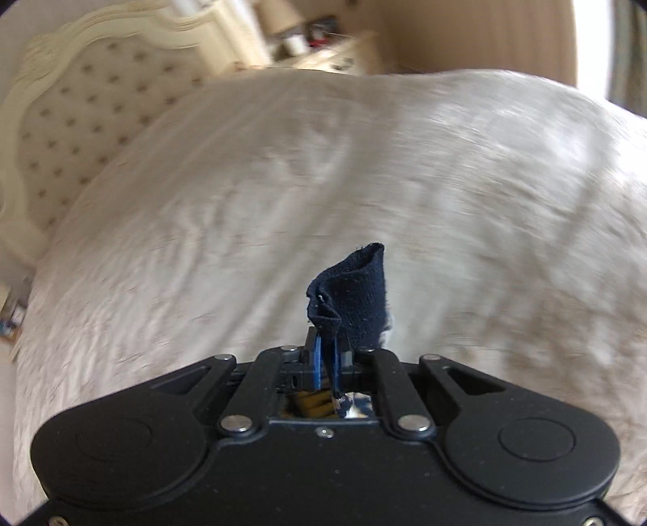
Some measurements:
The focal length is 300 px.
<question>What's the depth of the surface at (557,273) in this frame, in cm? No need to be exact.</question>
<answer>19</answer>
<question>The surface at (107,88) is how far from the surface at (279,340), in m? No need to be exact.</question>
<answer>1.57</answer>
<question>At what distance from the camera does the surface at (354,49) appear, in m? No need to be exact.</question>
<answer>1.29</answer>
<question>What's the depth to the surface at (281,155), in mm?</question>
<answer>597</answer>
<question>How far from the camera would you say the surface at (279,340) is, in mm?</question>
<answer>323</answer>
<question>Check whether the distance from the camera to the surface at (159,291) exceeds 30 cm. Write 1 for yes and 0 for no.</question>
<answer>1</answer>
